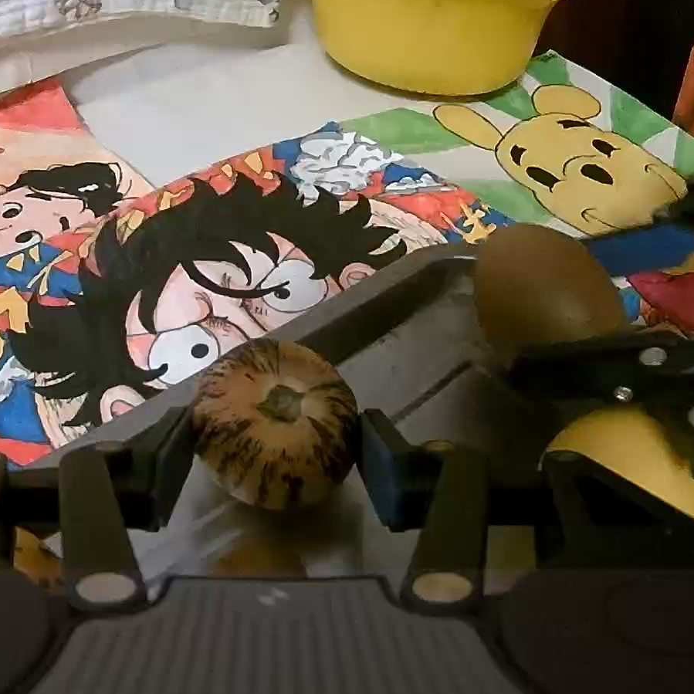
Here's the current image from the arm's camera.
- Which is more close to camera, the yellow scalloped bowl or the small round fruit located at (275, 414)?
- the small round fruit
- Set the gripper width for the small round fruit located at (275, 414): how wide is it? Give it in m.
- 0.044 metres
